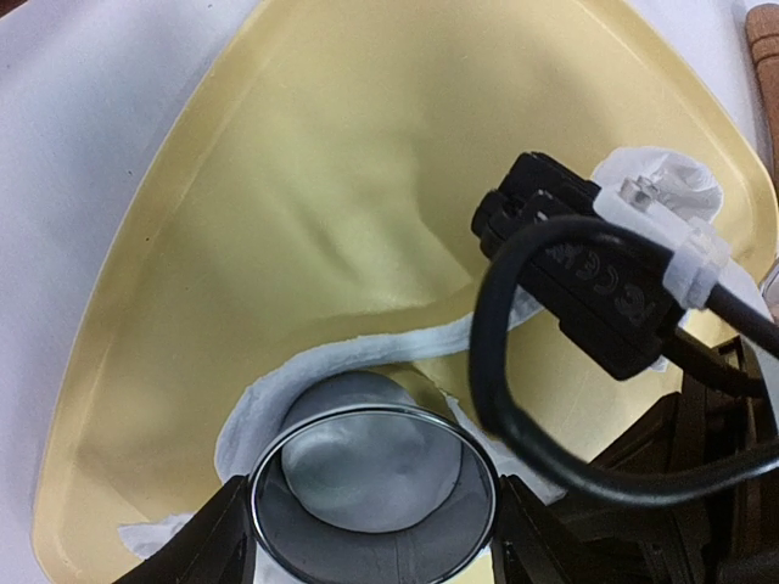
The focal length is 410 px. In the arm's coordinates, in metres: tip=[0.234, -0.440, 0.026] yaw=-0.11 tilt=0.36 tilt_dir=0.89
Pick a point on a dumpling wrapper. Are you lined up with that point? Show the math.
Dumpling wrapper: at (364, 470)
Spot straight below the gripper: (371, 465)
Gap right in the picture ≈ -0.002 m
Gap up in the picture ≈ -0.001 m
Picture right, in the arm's axes = (cos(yaw), sin(yaw)) = (cos(-0.11), sin(-0.11)) = (0.994, -0.110)
Picture up, in the arm's axes = (-sin(yaw), cos(yaw)) = (0.110, 0.994)
Move = gap right × picture right + gap up × picture up = -0.002 × (0.994, -0.110) + (-0.001) × (0.110, 0.994) = (-0.002, -0.001) m
New position = tip + move = (0.234, -0.440) + (-0.002, -0.001) = (0.232, -0.441) m
Length of the move = √((-0.002)² + (-0.001)²) = 0.002 m
Lined up (within 0.02 m)? 0.002 < 0.02, so yes
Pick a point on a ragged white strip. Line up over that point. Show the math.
Ragged white strip: at (364, 347)
Spot straight below the gripper: (371, 465)
Gap right in the picture ≈ 0.002 m
Gap up in the picture ≈ 0.031 m
Picture right, in the arm's axes = (cos(yaw), sin(yaw)) = (cos(-0.11), sin(-0.11)) = (0.994, -0.110)
Picture up, in the arm's axes = (-sin(yaw), cos(yaw)) = (0.110, 0.994)
Move = gap right × picture right + gap up × picture up = 0.002 × (0.994, -0.110) + 0.031 × (0.110, 0.994) = (0.005, 0.031) m
New position = tip + move = (0.234, -0.440) + (0.005, 0.031) = (0.239, -0.409) m
Length of the move = √(0.005² + 0.031²) = 0.031 m
Lined up already (within 0.02 m)? 0.031 ≥ 0.02, so no
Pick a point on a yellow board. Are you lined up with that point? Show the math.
Yellow board: at (306, 183)
Spot straight below the gripper: (371, 465)
Gap right in the picture ≈ -0.014 m
Gap up in the picture ≈ 0.077 m
Picture right, in the arm's axes = (cos(yaw), sin(yaw)) = (cos(-0.11), sin(-0.11)) = (0.994, -0.110)
Picture up, in the arm's axes = (-sin(yaw), cos(yaw)) = (0.110, 0.994)
Move = gap right × picture right + gap up × picture up = -0.014 × (0.994, -0.110) + 0.077 × (0.110, 0.994) = (-0.005, 0.078) m
New position = tip + move = (0.234, -0.440) + (-0.005, 0.078) = (0.229, -0.362) m
Length of the move = √((-0.005)² + 0.078²) = 0.078 m
Lined up (within 0.02 m)? 0.078 ≥ 0.02, so no
